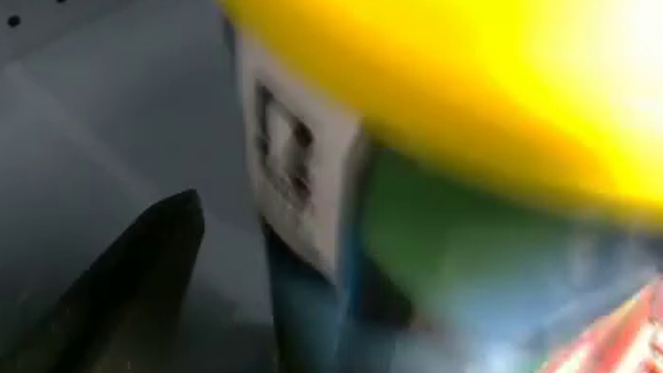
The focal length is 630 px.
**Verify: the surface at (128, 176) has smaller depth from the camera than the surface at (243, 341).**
No

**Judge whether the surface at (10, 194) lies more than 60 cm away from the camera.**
No

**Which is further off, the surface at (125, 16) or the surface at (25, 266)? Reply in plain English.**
The surface at (125, 16) is further away.

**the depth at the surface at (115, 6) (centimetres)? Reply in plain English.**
Maybe 34.8 cm.

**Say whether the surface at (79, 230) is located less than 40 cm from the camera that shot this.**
Yes

